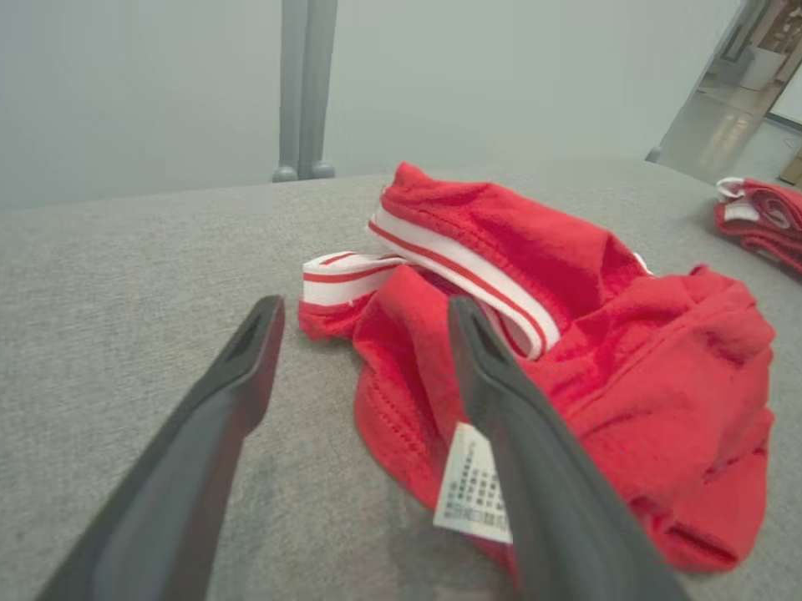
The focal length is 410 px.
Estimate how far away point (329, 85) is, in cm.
58.6
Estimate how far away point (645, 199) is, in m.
0.403
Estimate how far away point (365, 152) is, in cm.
68.1
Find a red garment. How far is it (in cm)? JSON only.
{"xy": [643, 353], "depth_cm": 13.1}
